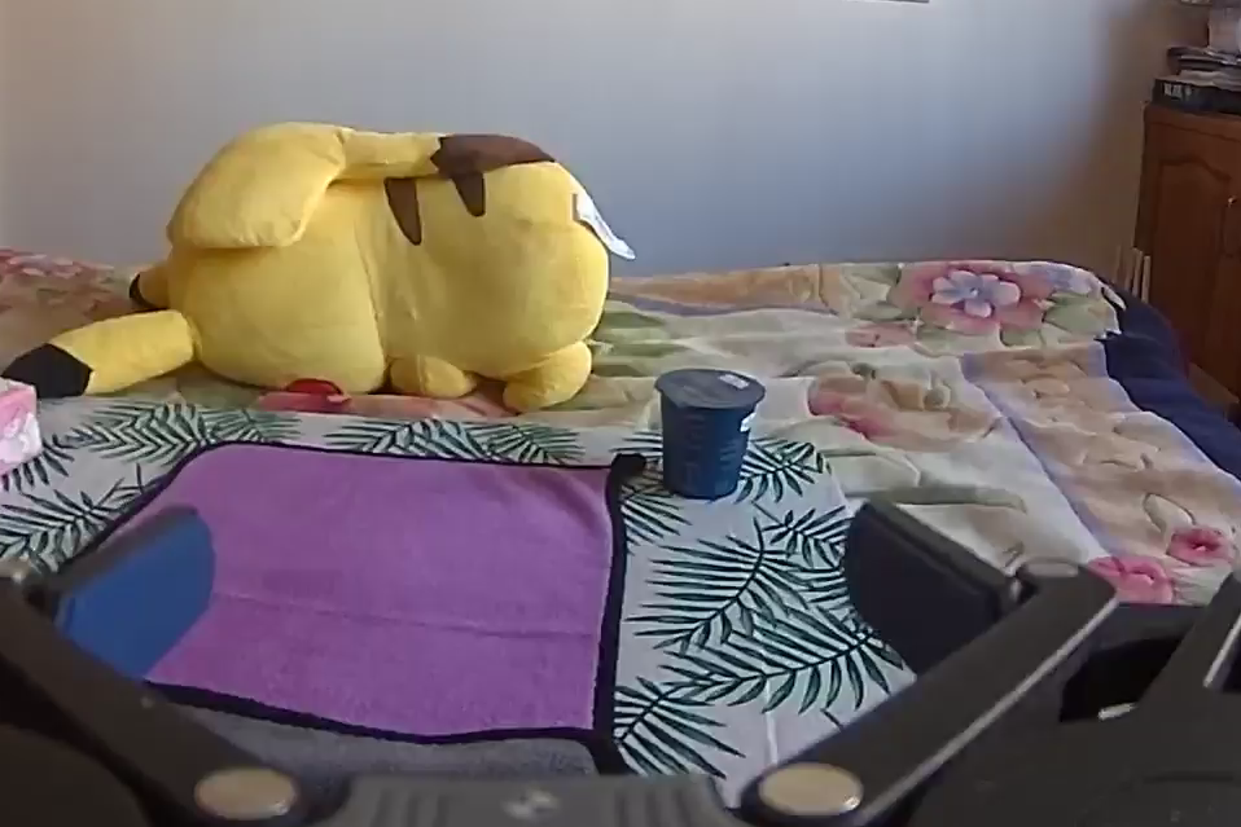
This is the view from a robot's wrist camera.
Q1. Suppose the frame gets spun around a half turn. Would the yellow plush toy then be to the right or left of the dark blue cup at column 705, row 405?
A1. Right.

Q2. In image pixels, stepping by dx = x of the dark blue cup minus x of the yellow plush toy moves you which way, right or left?
A2. Right.

